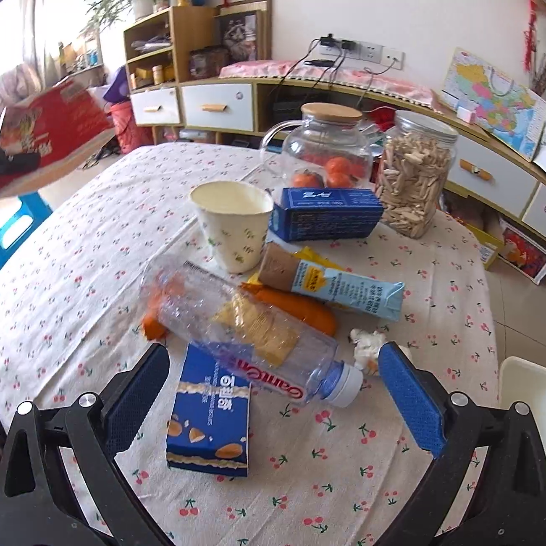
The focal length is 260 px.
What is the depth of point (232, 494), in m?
0.135
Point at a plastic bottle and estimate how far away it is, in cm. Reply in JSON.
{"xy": [253, 338], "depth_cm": 16.9}
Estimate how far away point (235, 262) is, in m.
0.259
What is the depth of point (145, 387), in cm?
8.2
